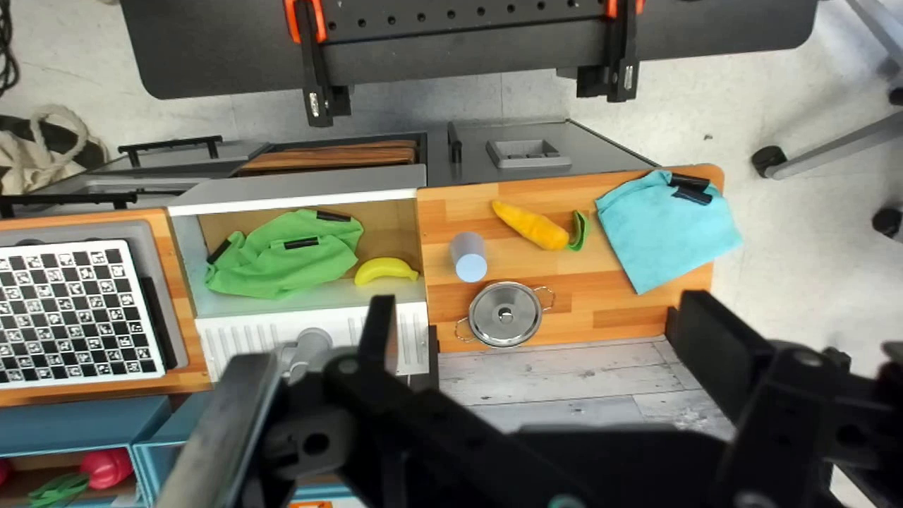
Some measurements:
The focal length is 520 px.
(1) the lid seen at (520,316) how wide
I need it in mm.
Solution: Best guess: 94 millimetres.
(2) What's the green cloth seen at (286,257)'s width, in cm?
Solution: I'd put it at 11.2 centimetres.
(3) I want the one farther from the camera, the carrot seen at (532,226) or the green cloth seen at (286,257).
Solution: My answer is the green cloth.
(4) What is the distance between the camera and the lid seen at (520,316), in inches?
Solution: Estimated at 27.9 inches.
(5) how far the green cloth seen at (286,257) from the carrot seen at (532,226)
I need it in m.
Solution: I'd say 0.371 metres.
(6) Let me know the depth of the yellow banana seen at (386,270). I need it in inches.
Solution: Approximately 31.7 inches.
